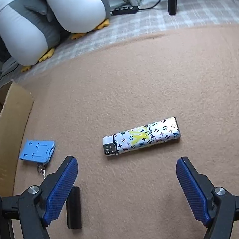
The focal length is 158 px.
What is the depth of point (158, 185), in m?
0.140
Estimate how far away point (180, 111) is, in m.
0.164
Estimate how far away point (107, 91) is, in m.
0.218
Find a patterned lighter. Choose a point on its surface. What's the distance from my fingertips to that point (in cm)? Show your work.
Where the fingertips would meet: pixel (127, 160), depth ≈ 12.9 cm
Patterned lighter: pixel (142, 139), depth ≈ 15.5 cm
Forward = object depth − fingertip depth = 15.5 − 12.9 = 2.6 cm
Right of the fingertips ≈ 1.5 cm
Down from the fingertips ≈ -1.4 cm
Total distance = √(forward² + right² + down²) = √(2.6² + 1.5² + (-1.4)²) = 3.3 cm
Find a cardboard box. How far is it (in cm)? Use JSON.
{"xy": [5, 133], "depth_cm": 21.6}
